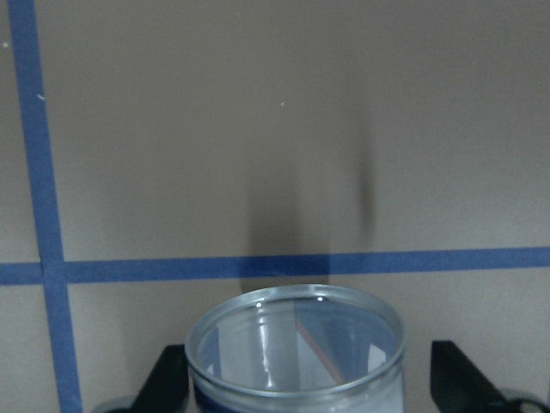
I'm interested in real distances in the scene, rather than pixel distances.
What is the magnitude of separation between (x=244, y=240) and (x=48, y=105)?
0.323 feet

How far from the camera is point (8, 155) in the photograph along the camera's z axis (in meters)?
0.166

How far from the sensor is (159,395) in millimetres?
113

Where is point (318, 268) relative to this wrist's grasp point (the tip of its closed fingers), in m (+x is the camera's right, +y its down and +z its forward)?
(0.007, -0.030, 0.023)

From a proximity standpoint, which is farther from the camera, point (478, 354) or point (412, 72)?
point (478, 354)

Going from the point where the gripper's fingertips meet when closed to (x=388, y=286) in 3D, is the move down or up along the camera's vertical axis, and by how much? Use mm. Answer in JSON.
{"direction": "up", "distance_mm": 21}

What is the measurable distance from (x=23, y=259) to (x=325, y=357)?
140mm

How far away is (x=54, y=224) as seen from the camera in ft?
0.563

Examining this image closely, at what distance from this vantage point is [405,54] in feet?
0.557

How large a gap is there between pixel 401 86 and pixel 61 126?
144mm

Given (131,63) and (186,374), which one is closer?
(186,374)

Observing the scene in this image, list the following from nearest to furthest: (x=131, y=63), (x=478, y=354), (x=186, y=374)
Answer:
(x=186, y=374) → (x=131, y=63) → (x=478, y=354)

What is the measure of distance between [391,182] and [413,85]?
4.3 centimetres

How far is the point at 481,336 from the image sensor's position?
19.5 centimetres

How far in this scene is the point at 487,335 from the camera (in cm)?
19.5

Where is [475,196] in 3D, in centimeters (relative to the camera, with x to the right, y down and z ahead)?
(9.1, -0.5, 18.1)

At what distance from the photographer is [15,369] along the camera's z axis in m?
0.181

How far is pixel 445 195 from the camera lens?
18.0cm

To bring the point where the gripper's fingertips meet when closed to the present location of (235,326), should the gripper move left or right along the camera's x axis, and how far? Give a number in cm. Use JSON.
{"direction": "left", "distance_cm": 3.0}

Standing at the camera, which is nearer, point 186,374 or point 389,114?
point 186,374

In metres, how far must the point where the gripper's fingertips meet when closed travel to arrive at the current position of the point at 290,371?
0.027

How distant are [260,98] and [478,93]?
0.095m

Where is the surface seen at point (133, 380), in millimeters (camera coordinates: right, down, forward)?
(-67, 81, 186)

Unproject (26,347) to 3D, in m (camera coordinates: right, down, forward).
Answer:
(-0.113, 0.063, 0.180)

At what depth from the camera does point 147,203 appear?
0.172 m

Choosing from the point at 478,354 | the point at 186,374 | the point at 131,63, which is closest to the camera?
the point at 186,374

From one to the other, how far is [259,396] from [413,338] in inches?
3.64
